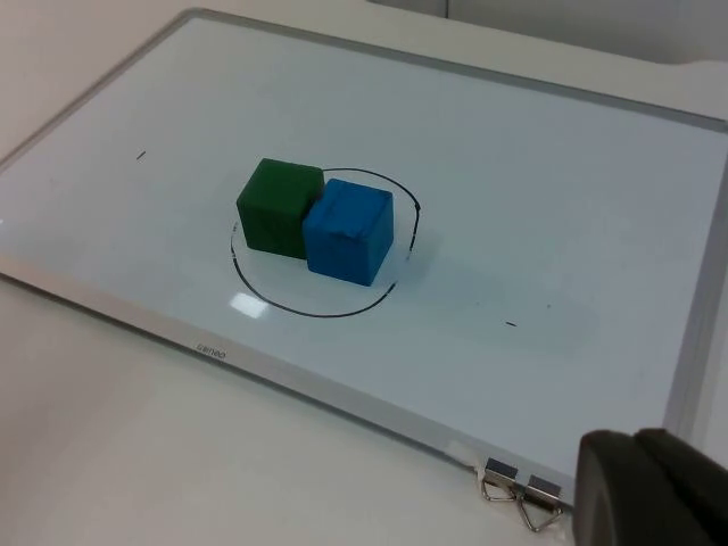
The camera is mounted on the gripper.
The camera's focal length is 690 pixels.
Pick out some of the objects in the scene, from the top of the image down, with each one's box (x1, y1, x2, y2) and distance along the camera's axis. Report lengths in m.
1. whiteboard: [0, 17, 728, 503], 0.486 m
2. green cube: [237, 159, 324, 259], 0.478 m
3. blue cube: [303, 179, 394, 286], 0.456 m

